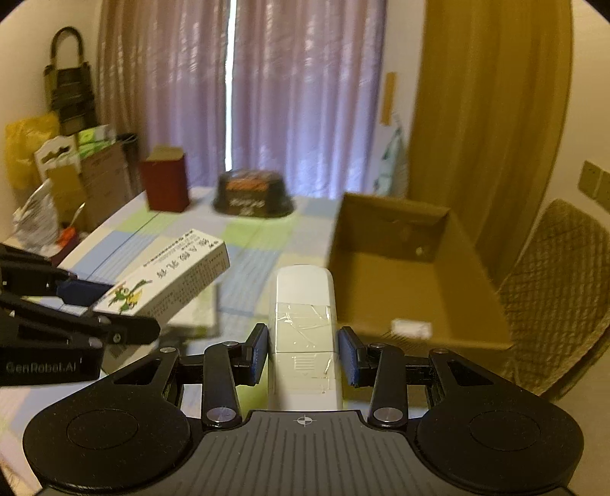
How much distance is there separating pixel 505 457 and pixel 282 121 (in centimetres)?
164.1

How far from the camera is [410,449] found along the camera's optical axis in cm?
4.4

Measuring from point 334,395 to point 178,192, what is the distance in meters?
0.66

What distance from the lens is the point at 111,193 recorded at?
3.942 ft

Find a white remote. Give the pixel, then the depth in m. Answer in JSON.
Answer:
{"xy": [303, 327], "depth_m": 0.144}

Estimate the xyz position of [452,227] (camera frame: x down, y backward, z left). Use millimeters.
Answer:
(-66, -458, -264)

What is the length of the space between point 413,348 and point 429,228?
0.33 m

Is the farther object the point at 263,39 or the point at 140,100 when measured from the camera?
the point at 140,100

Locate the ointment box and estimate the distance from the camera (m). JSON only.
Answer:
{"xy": [168, 278], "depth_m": 0.174}

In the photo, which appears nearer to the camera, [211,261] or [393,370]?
[393,370]

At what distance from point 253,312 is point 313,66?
1.36 metres

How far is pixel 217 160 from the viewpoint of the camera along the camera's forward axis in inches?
62.05

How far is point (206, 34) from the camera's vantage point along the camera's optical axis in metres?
1.12

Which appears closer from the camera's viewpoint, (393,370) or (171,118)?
(393,370)

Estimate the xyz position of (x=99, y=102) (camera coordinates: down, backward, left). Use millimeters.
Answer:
(-1153, -1394, 1461)

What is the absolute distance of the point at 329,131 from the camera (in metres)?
1.42

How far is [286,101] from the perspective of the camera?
1.37m

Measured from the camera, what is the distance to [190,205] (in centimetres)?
70.9

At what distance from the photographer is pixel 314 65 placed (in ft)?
4.01
